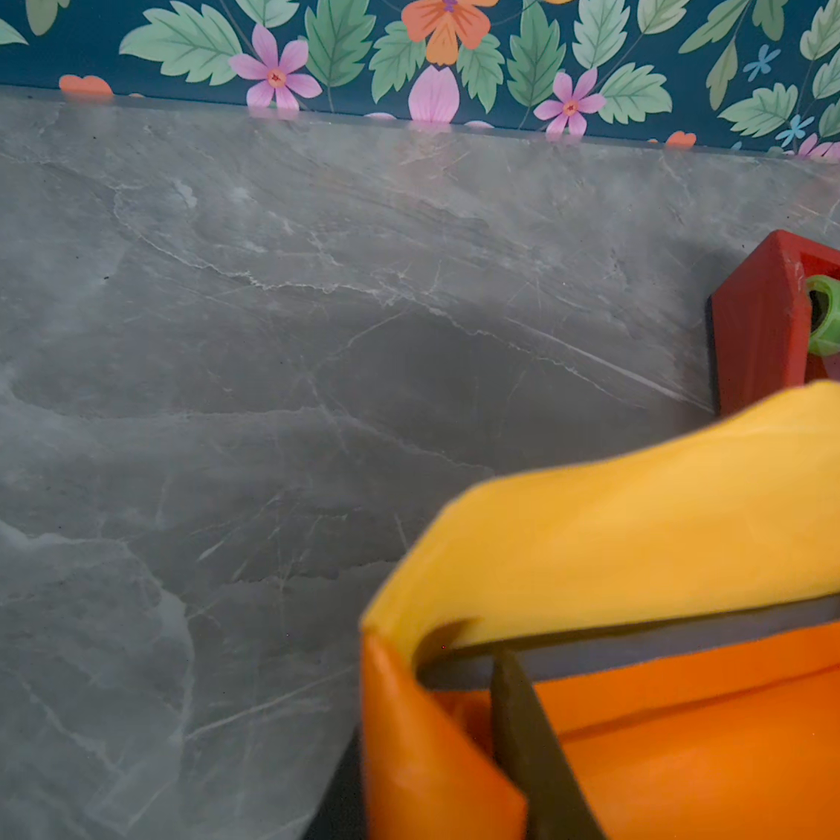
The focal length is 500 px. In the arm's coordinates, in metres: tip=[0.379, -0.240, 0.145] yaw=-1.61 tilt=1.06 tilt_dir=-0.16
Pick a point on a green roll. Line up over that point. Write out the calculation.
Green roll: pixel (837, 302)
Going straight down, the gripper lands at: (382, 722)
Gap right in the image: about 0.226 m
Gap up in the image: about 0.179 m
Image right, in the arm's axes = (cos(yaw), sin(yaw)) = (cos(-1.61), sin(-1.61)) = (-0.039, -0.999)
Image up, in the arm's axes = (-sin(yaw), cos(yaw)) = (0.999, -0.039)
Move = gap right * image right + gap up * image up = 0.226 * (-0.039, -0.999) + 0.179 * (0.999, -0.039) = (0.170, -0.233) m
Goal = tip + move = (0.379, -0.240) + (0.170, -0.233) = (0.549, -0.473) m
Distance to move = sqrt(0.170^2 + (-0.233)^2) = 0.288 m
Lined up already (within 0.02 m)? 0.288 >= 0.02, so no
